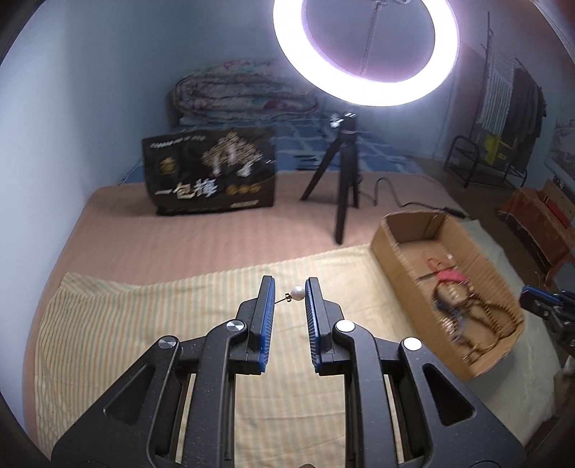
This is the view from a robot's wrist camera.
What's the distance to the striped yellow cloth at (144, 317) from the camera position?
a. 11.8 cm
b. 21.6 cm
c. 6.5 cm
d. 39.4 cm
b
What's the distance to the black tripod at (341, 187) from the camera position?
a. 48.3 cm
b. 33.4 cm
b
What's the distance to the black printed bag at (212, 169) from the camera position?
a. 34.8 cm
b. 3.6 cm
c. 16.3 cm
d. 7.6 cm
a
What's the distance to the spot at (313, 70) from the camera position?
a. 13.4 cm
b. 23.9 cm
b
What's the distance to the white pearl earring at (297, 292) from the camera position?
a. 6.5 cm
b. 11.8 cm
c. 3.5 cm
b
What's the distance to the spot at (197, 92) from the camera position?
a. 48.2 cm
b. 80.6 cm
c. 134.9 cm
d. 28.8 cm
b
